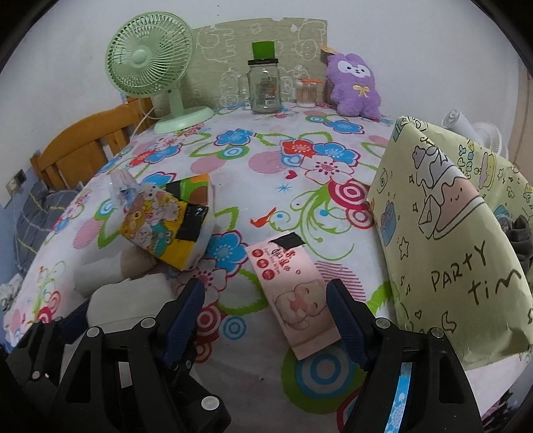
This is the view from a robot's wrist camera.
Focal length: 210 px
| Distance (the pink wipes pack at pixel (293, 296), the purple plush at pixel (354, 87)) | 49 cm |
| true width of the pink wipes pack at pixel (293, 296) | 4 cm |
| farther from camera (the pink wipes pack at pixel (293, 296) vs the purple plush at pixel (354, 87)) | The purple plush |
